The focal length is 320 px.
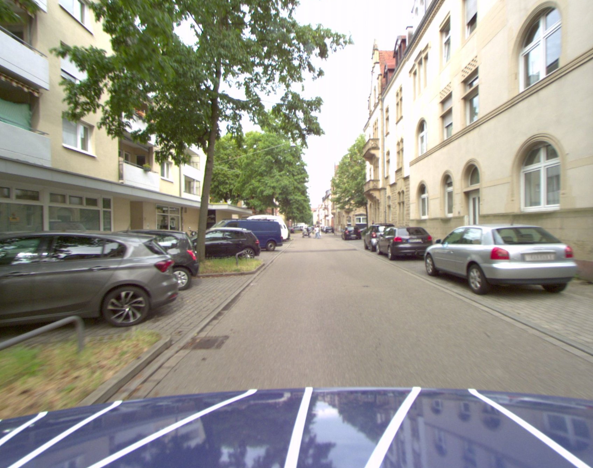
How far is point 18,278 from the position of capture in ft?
14.7

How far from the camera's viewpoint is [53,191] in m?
12.5

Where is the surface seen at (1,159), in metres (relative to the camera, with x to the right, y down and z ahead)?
(-8.91, -2.28, 10.04)

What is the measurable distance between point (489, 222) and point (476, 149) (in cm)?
301

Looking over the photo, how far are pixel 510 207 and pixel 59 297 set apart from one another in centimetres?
1178

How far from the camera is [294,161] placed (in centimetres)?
3308

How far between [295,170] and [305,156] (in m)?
2.04

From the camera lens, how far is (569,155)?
7648 mm

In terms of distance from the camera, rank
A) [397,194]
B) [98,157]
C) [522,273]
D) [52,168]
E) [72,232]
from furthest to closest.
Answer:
[397,194]
[98,157]
[72,232]
[52,168]
[522,273]

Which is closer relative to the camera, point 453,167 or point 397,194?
point 453,167

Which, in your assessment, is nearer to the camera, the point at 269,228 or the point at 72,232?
the point at 72,232

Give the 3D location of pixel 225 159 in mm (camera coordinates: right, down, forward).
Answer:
(-9735, -10474, 44826)

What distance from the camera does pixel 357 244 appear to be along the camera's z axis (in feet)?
77.6

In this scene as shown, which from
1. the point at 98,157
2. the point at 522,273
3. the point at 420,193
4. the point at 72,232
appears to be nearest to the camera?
the point at 522,273

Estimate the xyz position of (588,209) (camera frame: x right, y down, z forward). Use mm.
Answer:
(6908, -573, 7198)

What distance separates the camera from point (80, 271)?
491 cm

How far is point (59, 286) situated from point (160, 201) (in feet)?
48.8

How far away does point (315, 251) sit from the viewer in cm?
2033

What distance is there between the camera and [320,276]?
10.0 meters

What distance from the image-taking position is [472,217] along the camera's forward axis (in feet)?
42.7

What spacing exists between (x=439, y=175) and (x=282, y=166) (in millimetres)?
19514

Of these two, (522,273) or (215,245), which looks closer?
(522,273)

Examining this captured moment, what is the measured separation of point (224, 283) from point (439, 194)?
11721mm
